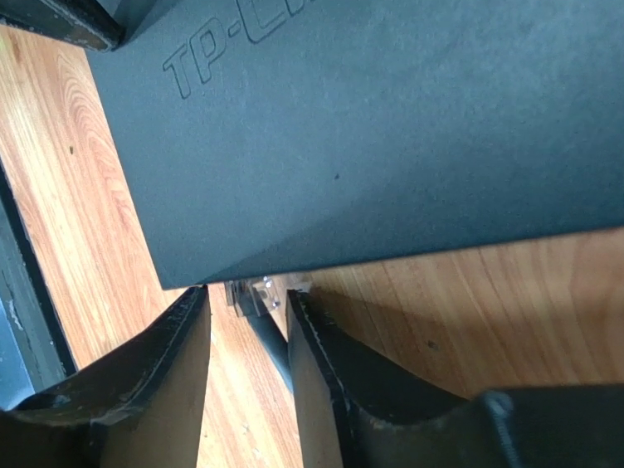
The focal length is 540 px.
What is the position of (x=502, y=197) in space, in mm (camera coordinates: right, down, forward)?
(27, -5, 79)

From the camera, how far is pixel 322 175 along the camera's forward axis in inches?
3.98

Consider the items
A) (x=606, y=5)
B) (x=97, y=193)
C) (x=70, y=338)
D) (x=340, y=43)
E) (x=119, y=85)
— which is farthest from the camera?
(x=70, y=338)

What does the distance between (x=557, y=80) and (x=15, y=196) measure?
37.7 cm

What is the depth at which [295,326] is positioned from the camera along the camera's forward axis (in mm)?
121

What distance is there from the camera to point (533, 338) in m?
0.104

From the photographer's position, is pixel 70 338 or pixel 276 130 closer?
pixel 276 130

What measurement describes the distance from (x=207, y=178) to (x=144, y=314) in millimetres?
135

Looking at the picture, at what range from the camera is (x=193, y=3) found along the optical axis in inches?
4.39

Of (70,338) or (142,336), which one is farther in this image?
(70,338)

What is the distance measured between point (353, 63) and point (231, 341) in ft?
0.411

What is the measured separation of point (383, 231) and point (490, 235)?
0.019 metres

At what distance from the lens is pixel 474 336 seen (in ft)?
0.372

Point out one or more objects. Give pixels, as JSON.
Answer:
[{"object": "clear plug", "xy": [256, 294]}]

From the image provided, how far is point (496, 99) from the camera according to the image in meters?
0.076

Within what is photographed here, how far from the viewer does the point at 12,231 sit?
38.7 cm

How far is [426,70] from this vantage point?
81 millimetres

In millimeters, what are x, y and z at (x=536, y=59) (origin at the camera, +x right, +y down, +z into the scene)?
(28, -22, 71)
